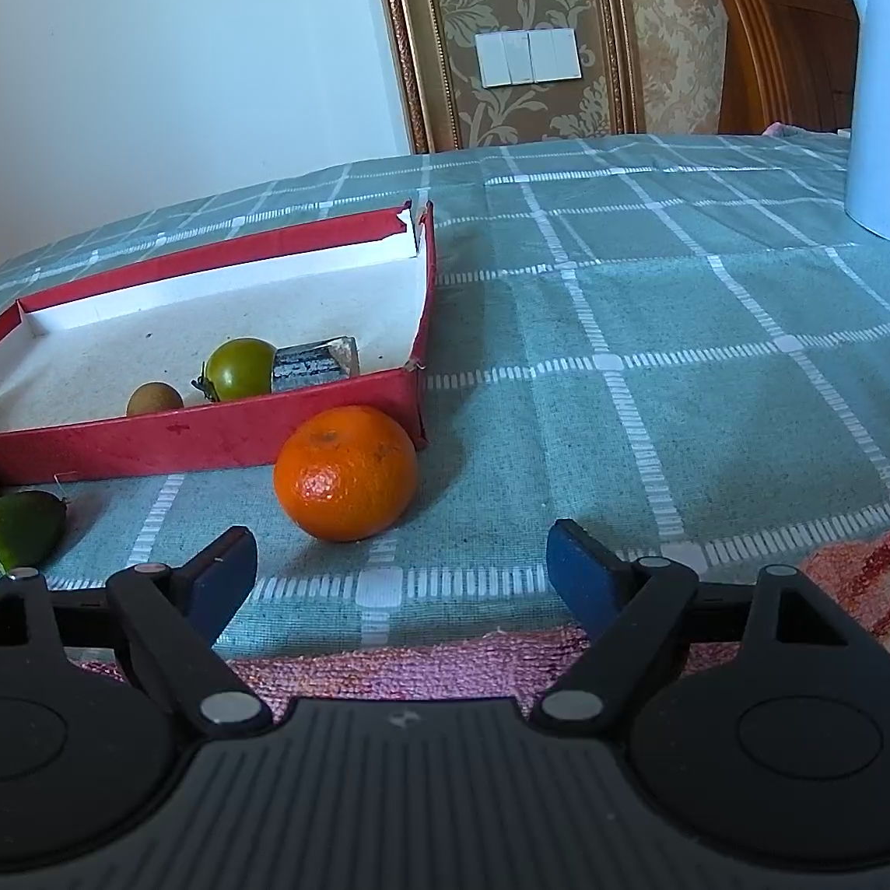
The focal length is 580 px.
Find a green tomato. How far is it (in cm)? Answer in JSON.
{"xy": [237, 368], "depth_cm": 23.2}
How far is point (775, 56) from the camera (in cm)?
77.2
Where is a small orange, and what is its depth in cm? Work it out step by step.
Location: (345, 474)
Opposite edges: (297, 523), (398, 423)
Apparent size = √((398 - 297)² + (523 - 423)²) = 142 px
Real size ≈ 4.4 cm
Depth = focal length · real size / apparent size = 580 · 4.4 / 142 = 18.0 cm
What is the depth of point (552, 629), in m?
0.13
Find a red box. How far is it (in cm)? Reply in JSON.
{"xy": [68, 351], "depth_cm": 35.0}
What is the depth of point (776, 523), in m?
0.15
